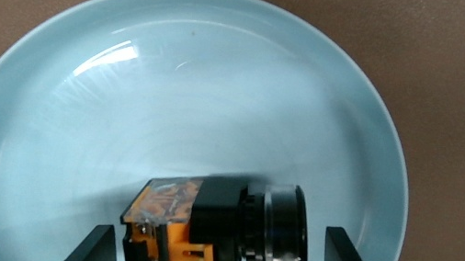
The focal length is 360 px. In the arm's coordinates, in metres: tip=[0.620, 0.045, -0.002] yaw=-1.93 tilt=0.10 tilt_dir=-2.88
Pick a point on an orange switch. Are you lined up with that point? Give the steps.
Orange switch: at (213, 234)
Where the gripper would land: (220, 242)
Gap right in the image ≈ -0.001 m
Gap up in the image ≈ 0.026 m
Image right, in the arm's axes = (cos(yaw), sin(yaw)) = (cos(-1.93), sin(-1.93)) = (-0.352, -0.936)
Image up, in the arm's axes = (-sin(yaw), cos(yaw)) = (0.936, -0.352)
Move = gap right × image right + gap up × image up = -0.001 × (-0.352, -0.936) + 0.026 × (0.936, -0.352) = (0.025, -0.008) m
Goal = tip + move = (0.620, 0.045) + (0.025, -0.008) = (0.645, 0.037) m
Distance to move = √(0.025² + (-0.008)²) = 0.026 m
Lined up (within 0.02 m)? 0.026 ≥ 0.02, so no
